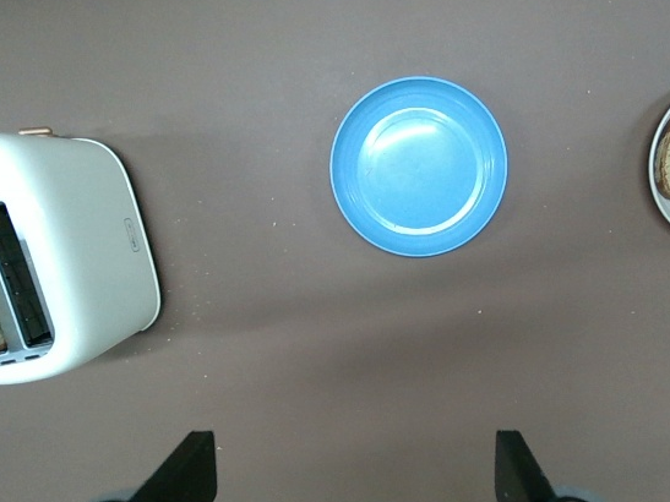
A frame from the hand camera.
Q1. Which direction, right or left, would a robot push the blue plate seen at 417,169 to get it to the toaster?
A1. left

Q2. Using the blue plate seen at 417,169 as the anchor, which vertical direction in the image is the toaster? Answer up or down.
A2. down

